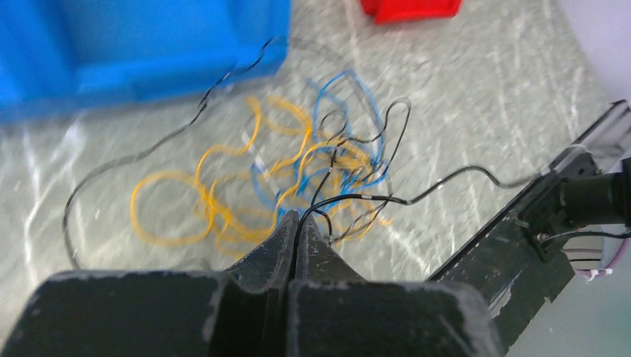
The depth of the point at (513, 314) is 36.1 cm.
The point at (404, 226) has a depth from the camera of 33.0 cm.
The point at (250, 191) has a depth from the camera of 27.3 cm.
Looking at the point at (175, 85) and the point at (462, 85), the camera sits closer to the point at (175, 85).
Between the point at (352, 16) and the point at (231, 151), the more distant from the lens is the point at (352, 16).
